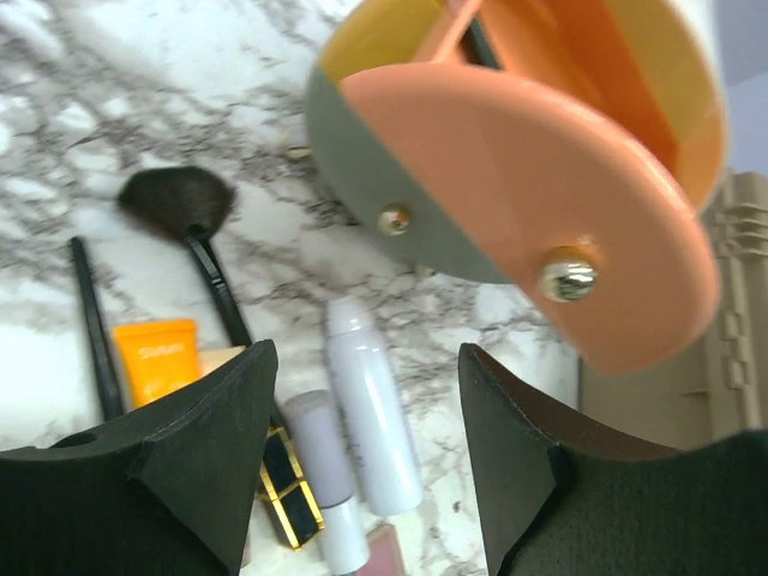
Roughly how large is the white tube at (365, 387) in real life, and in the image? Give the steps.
True span: about 15.4 cm
Opposite edges: (341, 299), (400, 513)
Span in pixels = sqrt((400 - 341)^2 + (513 - 299)^2) = 222 px
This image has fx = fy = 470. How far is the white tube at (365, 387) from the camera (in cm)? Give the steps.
Depth = focal length * true span / span in pixels = 470 * 15.4 / 222 = 32.6 cm
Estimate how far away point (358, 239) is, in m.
0.39
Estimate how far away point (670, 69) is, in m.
0.24
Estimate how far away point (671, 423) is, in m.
0.49
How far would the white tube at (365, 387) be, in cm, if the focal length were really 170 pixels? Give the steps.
Depth = focal length * true span / span in pixels = 170 * 15.4 / 222 = 11.8 cm
